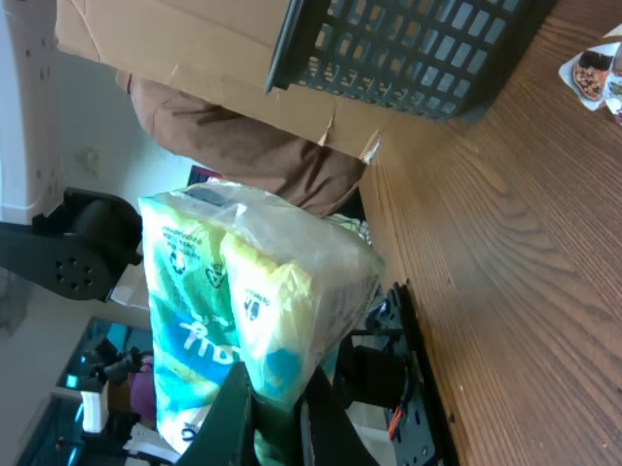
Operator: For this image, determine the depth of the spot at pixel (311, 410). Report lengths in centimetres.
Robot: 7.1 centimetres.
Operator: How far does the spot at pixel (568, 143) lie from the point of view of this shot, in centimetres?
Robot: 40.1 centimetres.
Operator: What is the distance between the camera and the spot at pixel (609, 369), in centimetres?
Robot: 29.9 centimetres.
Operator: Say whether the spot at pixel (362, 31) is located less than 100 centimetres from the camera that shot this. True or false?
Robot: True.
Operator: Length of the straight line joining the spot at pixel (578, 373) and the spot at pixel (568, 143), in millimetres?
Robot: 209 millimetres.
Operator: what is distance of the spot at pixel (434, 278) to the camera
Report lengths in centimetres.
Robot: 54.2 centimetres.
